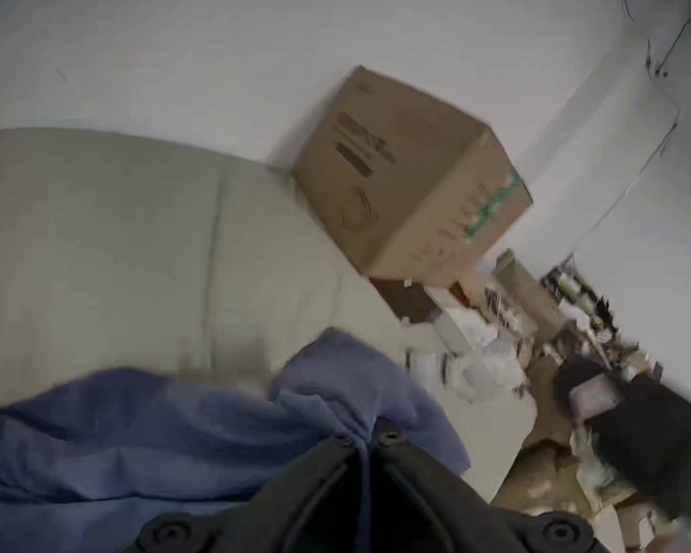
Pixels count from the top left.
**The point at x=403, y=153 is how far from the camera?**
The point at x=403, y=153 sits about 65.1 centimetres away.

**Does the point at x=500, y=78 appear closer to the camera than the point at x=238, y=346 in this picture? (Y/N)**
N

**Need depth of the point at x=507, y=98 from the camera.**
I'd say 111.6 centimetres.

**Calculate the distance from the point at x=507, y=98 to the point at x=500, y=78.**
My estimate is 14.8 centimetres.

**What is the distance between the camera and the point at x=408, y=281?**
Maybe 85.1 centimetres.

